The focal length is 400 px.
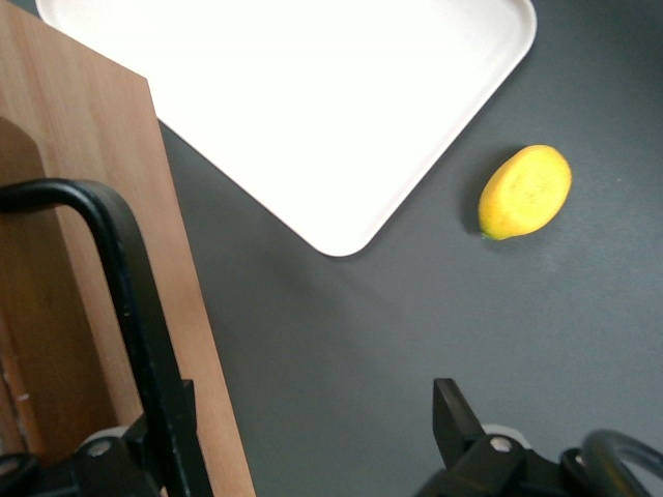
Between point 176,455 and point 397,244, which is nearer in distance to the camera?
point 176,455

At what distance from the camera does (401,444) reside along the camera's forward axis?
1.308ft

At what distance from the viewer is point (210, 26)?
1.171 ft

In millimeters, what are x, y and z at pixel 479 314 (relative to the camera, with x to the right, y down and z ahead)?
(133, 61, 371)

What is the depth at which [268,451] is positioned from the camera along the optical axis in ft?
1.369

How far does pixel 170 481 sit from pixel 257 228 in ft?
0.941

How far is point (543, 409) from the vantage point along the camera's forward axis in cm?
37.7

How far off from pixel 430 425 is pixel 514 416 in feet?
0.263

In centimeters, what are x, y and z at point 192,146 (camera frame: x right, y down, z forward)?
(-13.6, -9.7, 37.4)

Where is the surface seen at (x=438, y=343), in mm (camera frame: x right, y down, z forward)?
(97, 90, 380)

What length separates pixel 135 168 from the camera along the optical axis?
0.196 metres

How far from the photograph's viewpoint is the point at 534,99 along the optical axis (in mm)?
340

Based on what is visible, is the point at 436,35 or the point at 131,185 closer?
the point at 131,185

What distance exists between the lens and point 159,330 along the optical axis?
4.39 inches

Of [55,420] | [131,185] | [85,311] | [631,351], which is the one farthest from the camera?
[631,351]

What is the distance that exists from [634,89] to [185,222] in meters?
0.415

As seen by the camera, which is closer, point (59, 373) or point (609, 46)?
point (59, 373)

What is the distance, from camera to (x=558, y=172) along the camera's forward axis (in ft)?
1.017

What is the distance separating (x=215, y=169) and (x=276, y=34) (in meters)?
0.132

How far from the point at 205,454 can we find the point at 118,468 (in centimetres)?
11.8

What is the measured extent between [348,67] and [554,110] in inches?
7.14

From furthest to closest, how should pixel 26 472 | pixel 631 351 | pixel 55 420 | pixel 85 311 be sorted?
pixel 631 351
pixel 85 311
pixel 55 420
pixel 26 472

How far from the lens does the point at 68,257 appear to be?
138 mm
